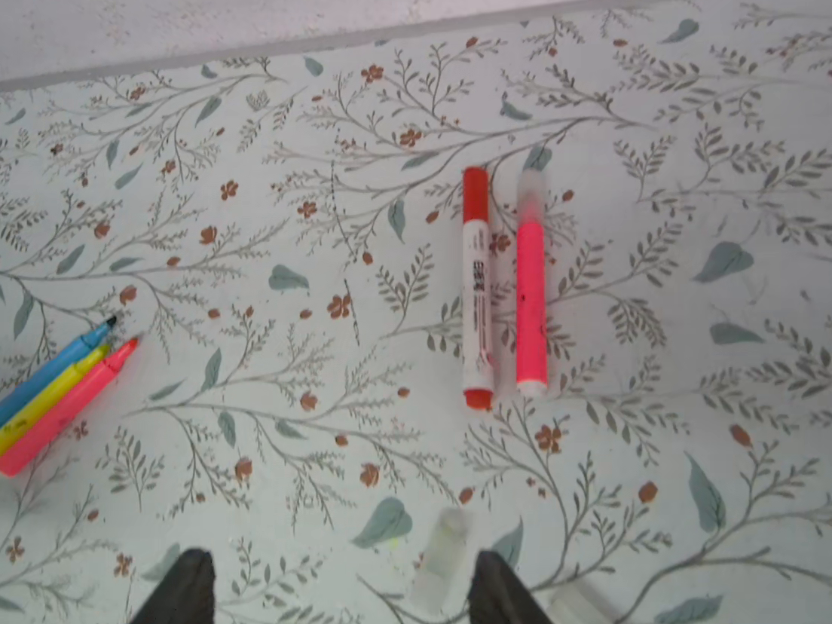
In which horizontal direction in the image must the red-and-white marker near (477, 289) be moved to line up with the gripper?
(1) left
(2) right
(1) left
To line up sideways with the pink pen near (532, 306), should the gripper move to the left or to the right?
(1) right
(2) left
(1) right
